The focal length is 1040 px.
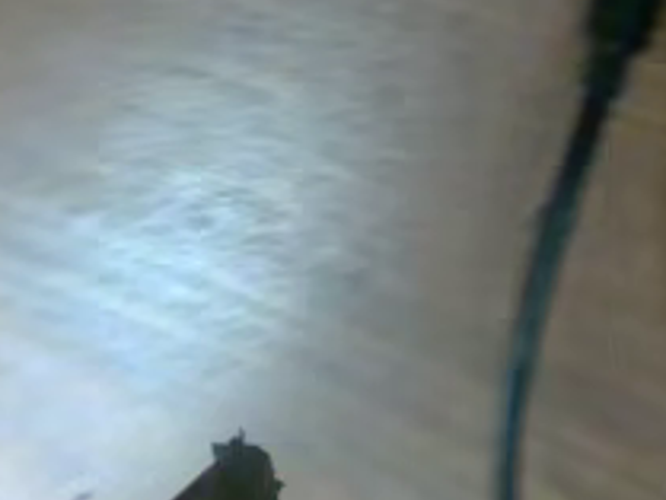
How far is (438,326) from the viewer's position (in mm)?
186

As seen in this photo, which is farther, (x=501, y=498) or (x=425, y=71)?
(x=501, y=498)

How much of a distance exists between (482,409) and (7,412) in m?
0.150

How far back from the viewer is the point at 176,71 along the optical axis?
0.660 ft

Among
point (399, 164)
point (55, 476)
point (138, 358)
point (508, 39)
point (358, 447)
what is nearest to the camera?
point (508, 39)

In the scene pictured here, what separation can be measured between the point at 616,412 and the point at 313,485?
0.077 metres

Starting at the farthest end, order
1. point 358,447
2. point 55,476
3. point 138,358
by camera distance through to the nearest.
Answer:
point 55,476 → point 138,358 → point 358,447

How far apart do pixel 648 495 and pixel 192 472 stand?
114mm

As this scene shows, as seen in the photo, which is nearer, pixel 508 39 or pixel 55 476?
pixel 508 39

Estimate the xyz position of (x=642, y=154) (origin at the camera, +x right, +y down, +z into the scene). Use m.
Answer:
(0.046, -0.014, 0.147)

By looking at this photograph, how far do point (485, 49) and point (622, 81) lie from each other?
0.98 inches

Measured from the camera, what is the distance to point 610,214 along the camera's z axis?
0.155m

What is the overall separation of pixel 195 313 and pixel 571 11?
4.43 inches

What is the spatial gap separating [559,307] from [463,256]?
1.9cm

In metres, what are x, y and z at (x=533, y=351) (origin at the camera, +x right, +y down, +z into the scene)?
(0.034, 0.017, 0.175)

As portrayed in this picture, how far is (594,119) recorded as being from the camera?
147mm

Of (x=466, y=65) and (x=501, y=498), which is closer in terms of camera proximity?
(x=466, y=65)

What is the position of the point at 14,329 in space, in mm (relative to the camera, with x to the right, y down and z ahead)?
(-76, 18, 272)

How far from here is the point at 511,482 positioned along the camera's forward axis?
0.190 metres

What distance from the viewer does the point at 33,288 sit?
10.21 inches

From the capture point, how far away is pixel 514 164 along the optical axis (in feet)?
0.531

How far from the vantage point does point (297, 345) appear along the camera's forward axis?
0.210 metres

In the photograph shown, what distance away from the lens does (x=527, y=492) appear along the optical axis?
0.616ft
